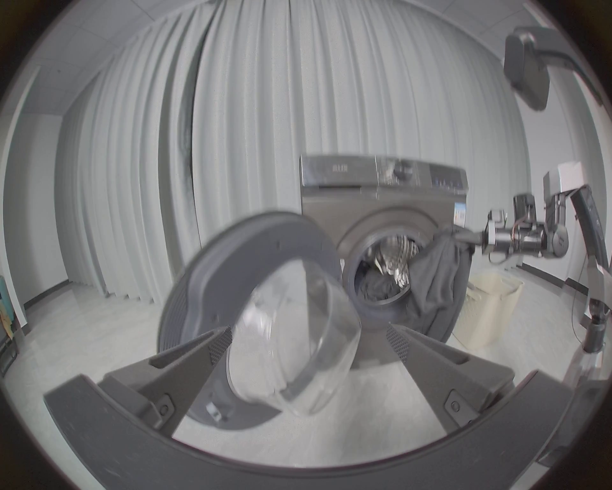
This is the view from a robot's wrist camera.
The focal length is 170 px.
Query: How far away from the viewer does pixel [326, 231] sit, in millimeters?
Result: The distance from the camera to pixel [326, 231] is 472 mm.
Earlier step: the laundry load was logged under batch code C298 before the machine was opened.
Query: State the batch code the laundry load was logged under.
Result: C298
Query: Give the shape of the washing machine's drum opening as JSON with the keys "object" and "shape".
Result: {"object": "drum opening", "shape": "round"}
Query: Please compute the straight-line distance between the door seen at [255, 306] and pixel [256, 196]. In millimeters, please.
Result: The distance of the door seen at [255, 306] from pixel [256, 196] is about 889 mm.
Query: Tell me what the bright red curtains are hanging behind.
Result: The washing machine; the curtains are pale grey.
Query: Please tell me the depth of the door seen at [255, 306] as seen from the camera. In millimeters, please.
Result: The scene depth at the door seen at [255, 306] is 212 mm.
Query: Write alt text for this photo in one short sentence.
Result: A robot arm holds dark fabric at the opening of a front-loading washer.
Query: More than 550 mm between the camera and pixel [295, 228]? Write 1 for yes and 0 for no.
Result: 0
